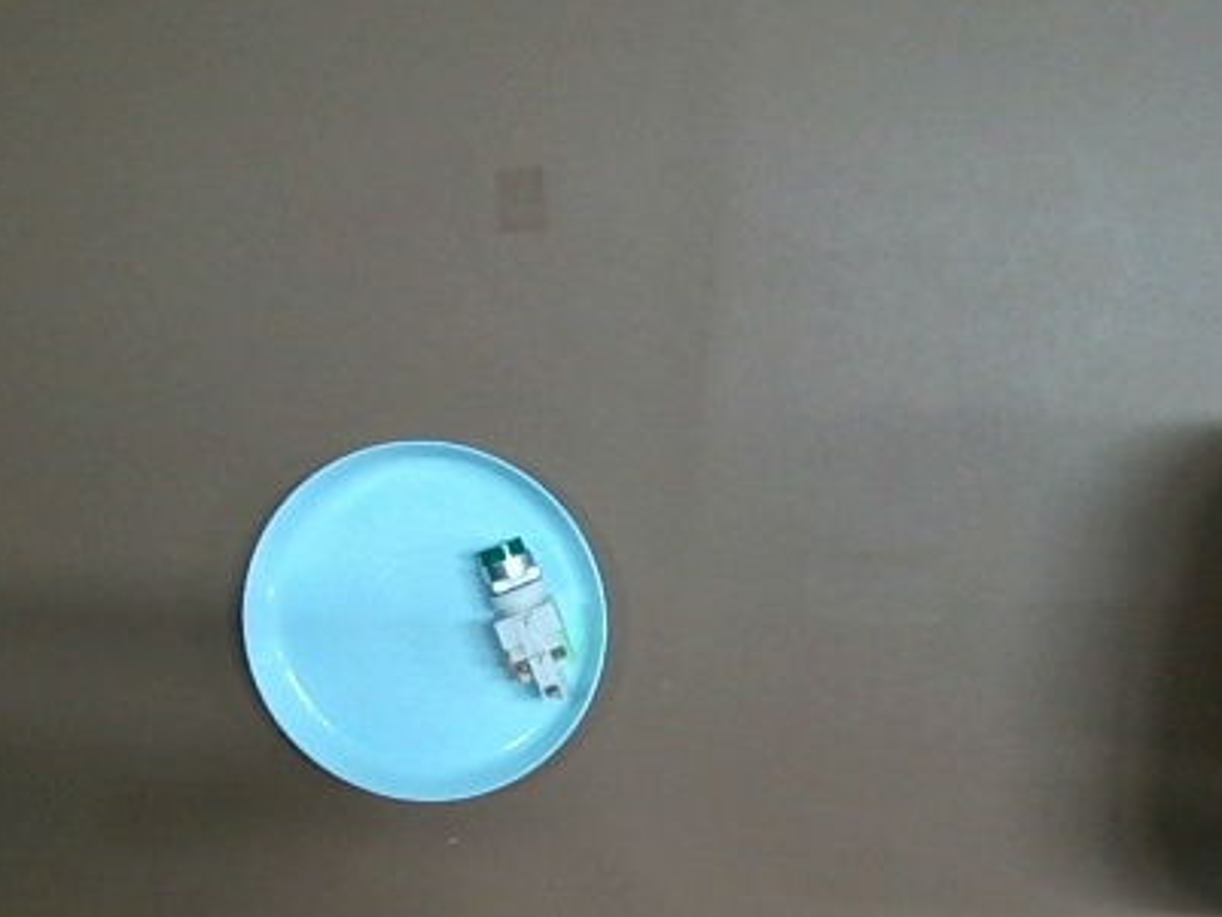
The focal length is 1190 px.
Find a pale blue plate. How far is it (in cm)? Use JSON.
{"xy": [367, 619], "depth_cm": 60.7}
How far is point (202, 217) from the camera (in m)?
0.578
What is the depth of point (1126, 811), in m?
0.610
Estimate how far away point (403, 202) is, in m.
0.573
